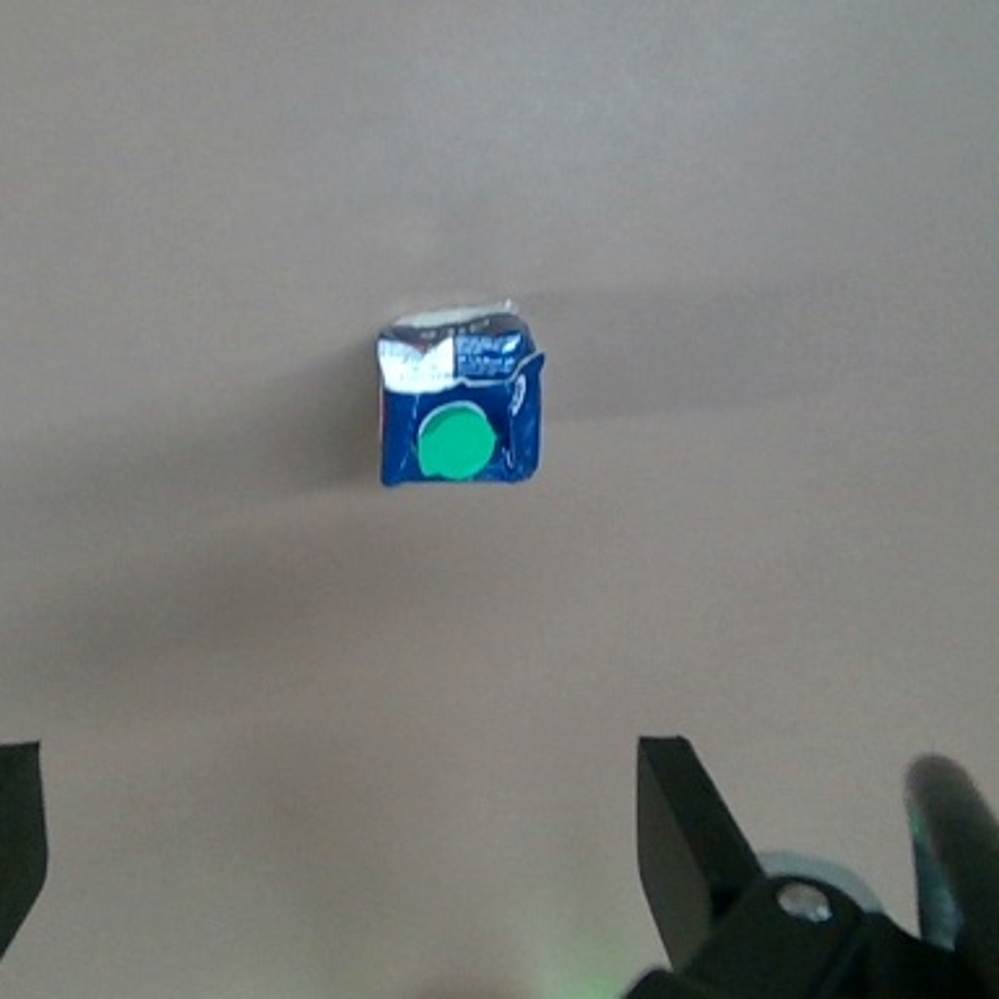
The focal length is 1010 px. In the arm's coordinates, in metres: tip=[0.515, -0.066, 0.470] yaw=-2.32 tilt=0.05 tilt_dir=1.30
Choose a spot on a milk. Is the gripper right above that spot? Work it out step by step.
Milk: at (459, 414)
Spot straight below the gripper: (407, 437)
Gap right in the picture ≈ 0.023 m
Gap up in the picture ≈ 0.010 m
Picture right, in the arm's axes = (cos(yaw), sin(yaw)) = (cos(-2.32), sin(-2.32)) = (-0.681, -0.732)
Picture up, in the arm's axes = (-sin(yaw), cos(yaw)) = (0.732, -0.681)
Move = gap right × picture right + gap up × picture up = 0.023 × (-0.681, -0.732) + 0.010 × (0.732, -0.681) = (-0.008, -0.024) m
Target = tip + move = (0.515, -0.066) + (-0.008, -0.024) = (0.507, -0.090) m
Length of the move = √((-0.008)² + (-0.024)²) = 0.025 m
Lined up (within 0.02 m)? 0.025 ≥ 0.02, so no
